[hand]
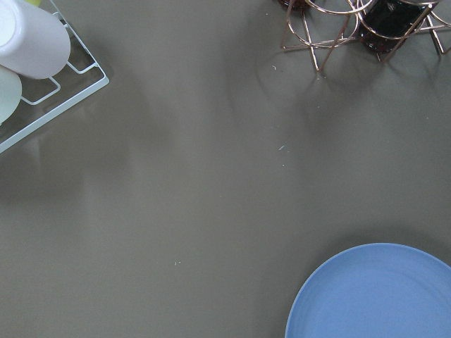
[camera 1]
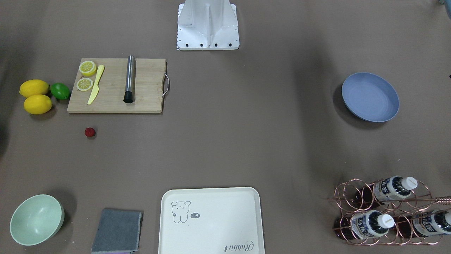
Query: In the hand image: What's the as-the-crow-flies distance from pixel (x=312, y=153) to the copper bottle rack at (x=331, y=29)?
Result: 187 mm
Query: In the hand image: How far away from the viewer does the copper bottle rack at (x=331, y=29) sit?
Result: 462 mm
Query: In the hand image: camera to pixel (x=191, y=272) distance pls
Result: 385 mm
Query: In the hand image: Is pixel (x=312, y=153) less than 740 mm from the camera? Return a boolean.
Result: True
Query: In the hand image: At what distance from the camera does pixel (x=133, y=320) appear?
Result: 373 mm
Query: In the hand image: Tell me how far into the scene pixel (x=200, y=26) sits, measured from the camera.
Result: 466 mm
